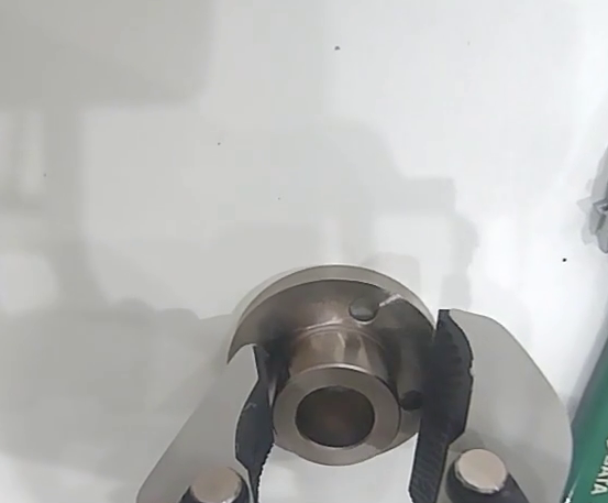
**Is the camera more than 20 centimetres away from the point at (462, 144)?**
No

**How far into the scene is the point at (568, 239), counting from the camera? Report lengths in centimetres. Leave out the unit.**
12.2

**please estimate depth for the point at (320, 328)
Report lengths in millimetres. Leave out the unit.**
127

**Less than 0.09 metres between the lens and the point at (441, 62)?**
No

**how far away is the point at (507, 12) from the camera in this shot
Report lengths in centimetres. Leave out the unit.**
10.7

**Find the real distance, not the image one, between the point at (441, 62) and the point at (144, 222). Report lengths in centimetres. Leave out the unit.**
7.4

